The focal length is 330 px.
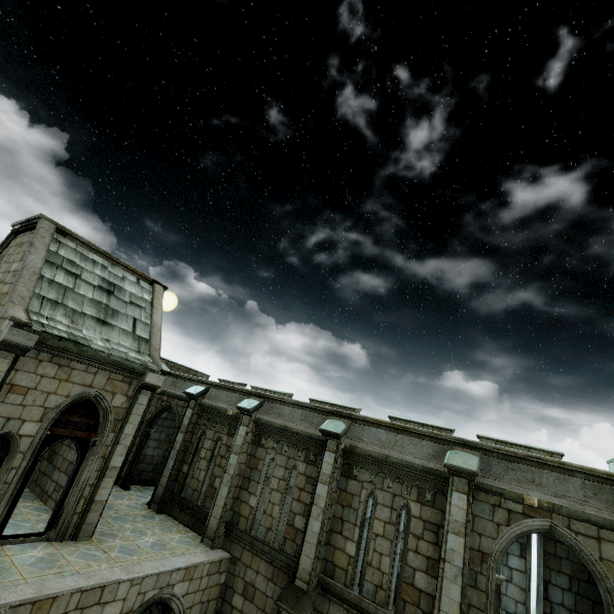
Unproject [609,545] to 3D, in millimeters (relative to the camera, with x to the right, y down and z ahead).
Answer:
(6203, 4917, 6885)

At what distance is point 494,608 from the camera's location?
23.8 feet

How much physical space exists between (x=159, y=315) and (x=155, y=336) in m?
1.04

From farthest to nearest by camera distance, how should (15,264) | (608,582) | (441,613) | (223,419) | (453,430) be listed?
(223,419) → (453,430) → (15,264) → (441,613) → (608,582)

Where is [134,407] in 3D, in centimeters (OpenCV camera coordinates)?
(-536, 315, 1013)

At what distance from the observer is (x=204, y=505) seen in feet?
40.1

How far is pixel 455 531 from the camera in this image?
8039 mm

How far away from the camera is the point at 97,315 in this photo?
1007cm

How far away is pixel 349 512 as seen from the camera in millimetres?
9726

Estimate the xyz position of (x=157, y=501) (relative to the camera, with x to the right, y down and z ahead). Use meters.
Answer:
(-5.85, 7.63, 12.82)

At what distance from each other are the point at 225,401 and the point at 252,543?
201 inches

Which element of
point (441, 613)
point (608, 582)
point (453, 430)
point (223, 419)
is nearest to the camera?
point (608, 582)

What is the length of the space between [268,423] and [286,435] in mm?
816

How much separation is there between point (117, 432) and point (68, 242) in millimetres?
6228

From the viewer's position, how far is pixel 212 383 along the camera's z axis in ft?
47.1

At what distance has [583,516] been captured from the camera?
719 centimetres

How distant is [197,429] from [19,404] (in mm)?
7082

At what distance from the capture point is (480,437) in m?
11.5

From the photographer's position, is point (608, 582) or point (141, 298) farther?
point (141, 298)

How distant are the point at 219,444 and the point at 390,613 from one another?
778 cm

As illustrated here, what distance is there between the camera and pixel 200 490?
41.2 feet

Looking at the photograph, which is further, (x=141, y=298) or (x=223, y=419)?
(x=223, y=419)

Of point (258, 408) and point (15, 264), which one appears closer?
point (15, 264)
